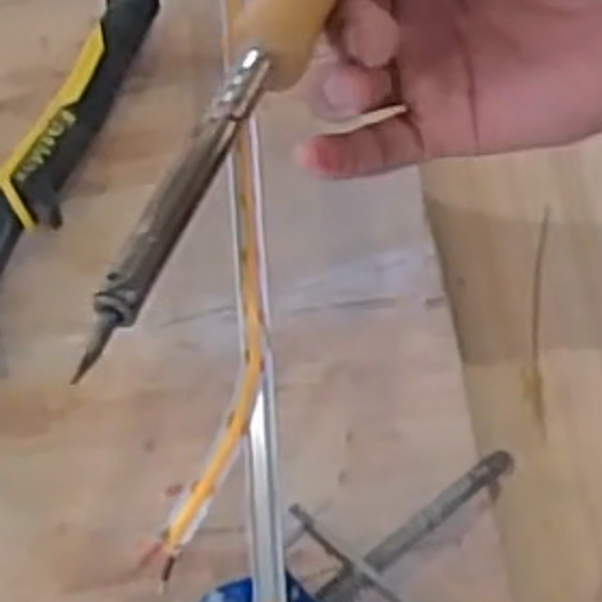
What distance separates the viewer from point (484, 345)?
0.468m

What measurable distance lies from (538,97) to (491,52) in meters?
0.021

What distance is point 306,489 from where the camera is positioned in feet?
1.425

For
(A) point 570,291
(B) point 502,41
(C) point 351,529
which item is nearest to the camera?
(B) point 502,41

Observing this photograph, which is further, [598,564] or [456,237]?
[456,237]

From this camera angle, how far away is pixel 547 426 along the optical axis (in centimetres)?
45.6

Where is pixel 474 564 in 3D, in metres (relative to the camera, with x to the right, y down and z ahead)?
(0.059, 0.090, 0.427)

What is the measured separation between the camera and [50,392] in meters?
0.455

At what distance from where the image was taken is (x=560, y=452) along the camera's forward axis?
451 millimetres

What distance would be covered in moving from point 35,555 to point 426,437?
14.5cm

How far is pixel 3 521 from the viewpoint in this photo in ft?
1.431

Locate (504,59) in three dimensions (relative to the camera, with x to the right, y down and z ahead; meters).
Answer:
(0.062, -0.073, 0.391)

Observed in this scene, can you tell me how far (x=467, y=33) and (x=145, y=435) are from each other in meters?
0.179

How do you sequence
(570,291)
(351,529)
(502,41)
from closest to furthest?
(502,41)
(351,529)
(570,291)

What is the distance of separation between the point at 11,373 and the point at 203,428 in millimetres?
74

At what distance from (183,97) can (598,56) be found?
0.182m

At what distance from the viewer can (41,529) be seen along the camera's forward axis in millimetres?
436

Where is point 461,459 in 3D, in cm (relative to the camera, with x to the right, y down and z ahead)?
(5.6, 5.6, 44.3)

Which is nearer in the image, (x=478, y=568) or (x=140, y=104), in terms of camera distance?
(x=478, y=568)

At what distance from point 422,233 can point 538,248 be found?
4.6cm

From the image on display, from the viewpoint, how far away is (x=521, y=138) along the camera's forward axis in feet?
1.309

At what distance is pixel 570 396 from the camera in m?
0.462

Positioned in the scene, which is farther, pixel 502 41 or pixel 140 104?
pixel 140 104
